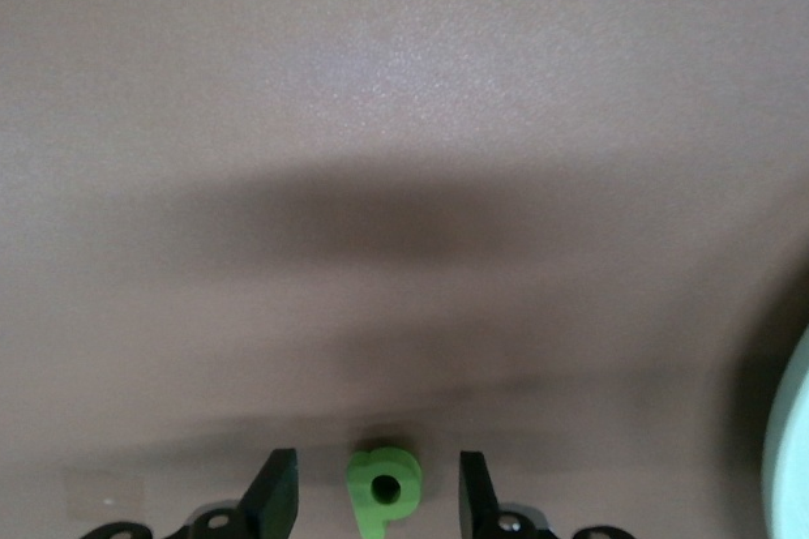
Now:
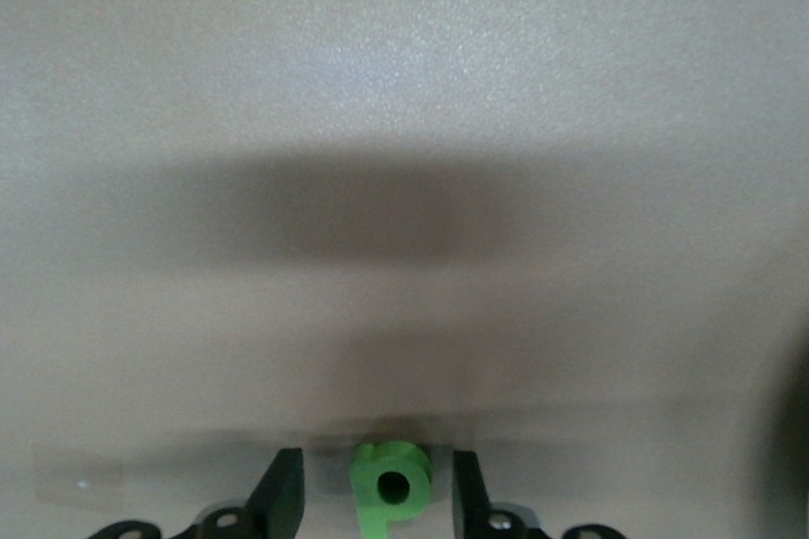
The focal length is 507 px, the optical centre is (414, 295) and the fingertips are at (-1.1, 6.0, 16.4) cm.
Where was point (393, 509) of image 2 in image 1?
[387, 509]
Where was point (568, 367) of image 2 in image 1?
[547, 361]
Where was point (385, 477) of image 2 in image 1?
[378, 480]
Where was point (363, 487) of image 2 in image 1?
[358, 489]
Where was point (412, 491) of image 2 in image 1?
[403, 492]
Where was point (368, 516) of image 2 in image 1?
[364, 516]
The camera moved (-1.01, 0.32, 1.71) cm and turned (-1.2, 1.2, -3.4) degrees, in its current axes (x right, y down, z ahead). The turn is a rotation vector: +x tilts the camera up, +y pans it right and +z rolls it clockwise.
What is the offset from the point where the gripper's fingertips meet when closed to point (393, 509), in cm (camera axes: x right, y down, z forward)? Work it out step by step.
Match in image 1: (387, 509)
Lens distortion: small
Corrected for the turn = (387, 509) rotated by (1.2, -1.2, 3.4) degrees = (364, 495)
Disparity in x = 364 - 393 = -29 px
Pixels from centre = 364 - 414 = -50 px
Depth = (focal length · move right - pixels from centre · move ahead) / disparity = (507 · (-1.01) - (-50) · 1.71) / (-29) = (-512.07 - (-85.5)) / (-29) = -426.57 / (-29) = 14.7 cm
Right of the camera = (x - centre x) · depth / focal length = (393 - 414) · 14.7 / 507 = -0.6 cm
Down from the camera = (y - centre y) · depth / focal length = (509 - 295) · 14.7 / 507 = 6.2 cm
From the fingertips = (right, down, depth) - fingertips = (-0.6, 6.2, 14.7) - (-1.1, 6.0, 16.4) = (0.5, 0.2, -1.7) cm
Between the fingers? yes
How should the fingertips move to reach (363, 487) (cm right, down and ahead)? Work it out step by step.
Match in image 1: (358, 489)
Lens distortion: small
Corrected for the turn = (358, 489) rotated by (1.2, -1.2, 3.4) degrees = (337, 473)
Disparity in x = 337 - 363 = -26 px
Pixels from centre = 337 - 414 = -77 px
Depth = (focal length · move right - pixels from centre · move ahead) / disparity = (507 · (-1.01) - (-77) · 1.71) / (-26) = (-512.07 - (-131.67)) / (-26) = -380.4 / (-26) = 14.6 cm
Right of the camera = (x - centre x) · depth / focal length = (363 - 414) · 14.6 / 507 = -1.5 cm
Down from the camera = (y - centre y) · depth / focal length = (487 - 295) · 14.6 / 507 = 5.5 cm
From the fingertips = (right, down, depth) - fingertips = (-1.5, 5.5, 14.6) - (-1.1, 6.0, 16.4) = (-0.4, -0.5, -1.8) cm
Between the fingers? yes
